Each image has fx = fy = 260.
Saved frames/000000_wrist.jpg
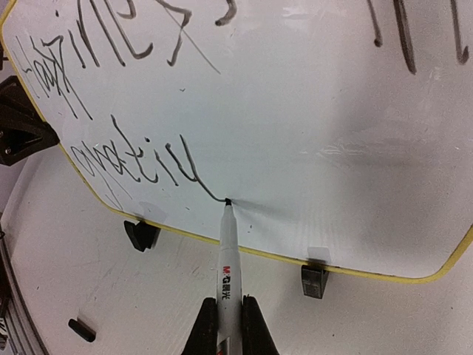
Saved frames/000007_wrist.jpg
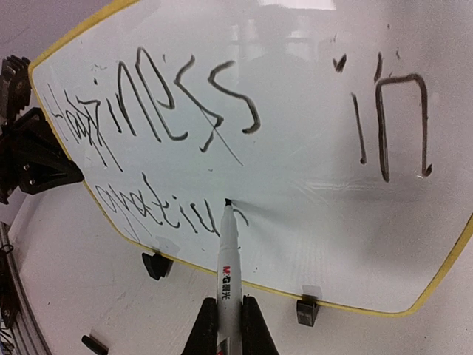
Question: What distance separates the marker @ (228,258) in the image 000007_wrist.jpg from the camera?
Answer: 10.3 cm

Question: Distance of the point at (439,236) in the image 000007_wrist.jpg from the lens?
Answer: 8.6 cm

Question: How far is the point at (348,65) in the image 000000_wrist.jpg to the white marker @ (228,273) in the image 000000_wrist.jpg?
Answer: 8.6 cm

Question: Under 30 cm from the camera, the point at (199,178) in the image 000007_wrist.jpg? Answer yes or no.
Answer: Yes

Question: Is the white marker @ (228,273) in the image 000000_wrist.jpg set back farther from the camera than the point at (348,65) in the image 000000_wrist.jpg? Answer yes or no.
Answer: Yes

